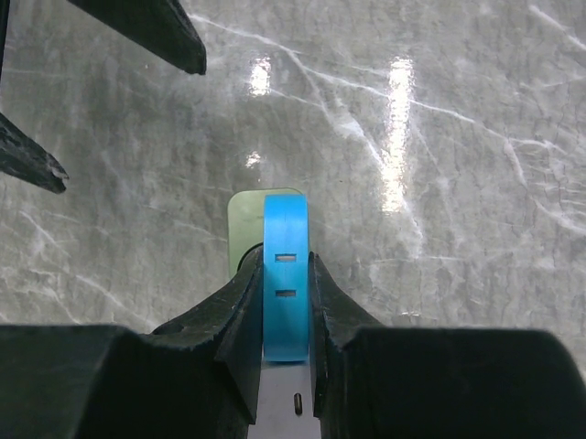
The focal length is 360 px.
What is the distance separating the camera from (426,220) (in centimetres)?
22.0

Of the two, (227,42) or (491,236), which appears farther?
(227,42)

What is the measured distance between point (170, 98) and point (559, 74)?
247 mm

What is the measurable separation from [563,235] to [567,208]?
1.6 cm

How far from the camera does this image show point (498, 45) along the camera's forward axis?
219 millimetres

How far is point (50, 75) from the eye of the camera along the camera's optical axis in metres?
0.261

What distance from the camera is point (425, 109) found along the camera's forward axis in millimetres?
223

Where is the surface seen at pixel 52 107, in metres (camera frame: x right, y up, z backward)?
(-0.180, 0.080, -0.260)

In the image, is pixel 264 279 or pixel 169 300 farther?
pixel 169 300

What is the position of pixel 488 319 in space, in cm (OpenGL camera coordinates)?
(11.2, -6.1, -21.3)

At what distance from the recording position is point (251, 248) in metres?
0.197

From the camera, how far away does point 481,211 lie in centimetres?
21.6

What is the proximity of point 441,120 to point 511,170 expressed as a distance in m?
0.051

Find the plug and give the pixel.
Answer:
(284, 292)

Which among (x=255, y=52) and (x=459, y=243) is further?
(x=255, y=52)

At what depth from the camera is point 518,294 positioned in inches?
8.31

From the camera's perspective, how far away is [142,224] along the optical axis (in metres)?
0.245

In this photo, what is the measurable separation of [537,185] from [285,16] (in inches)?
7.55
